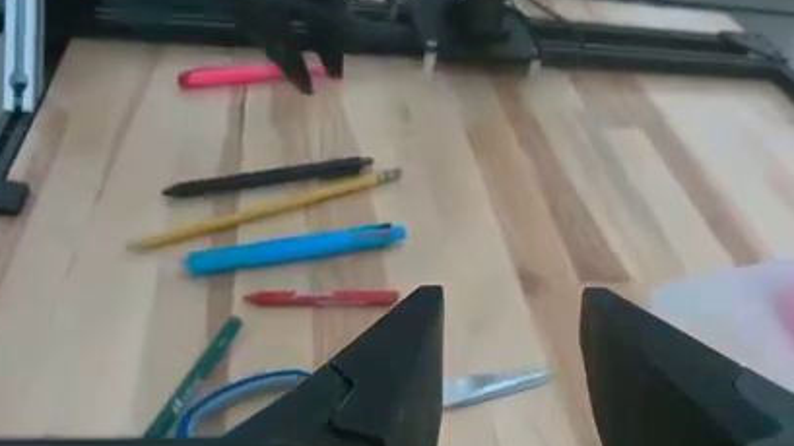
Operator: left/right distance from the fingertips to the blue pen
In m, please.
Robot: Left 0.09 meters.
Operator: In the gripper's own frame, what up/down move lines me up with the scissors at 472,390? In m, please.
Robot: Down 0.16 meters.
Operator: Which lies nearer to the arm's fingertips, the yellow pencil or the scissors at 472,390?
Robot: The scissors.
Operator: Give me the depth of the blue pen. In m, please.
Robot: 0.39 meters.
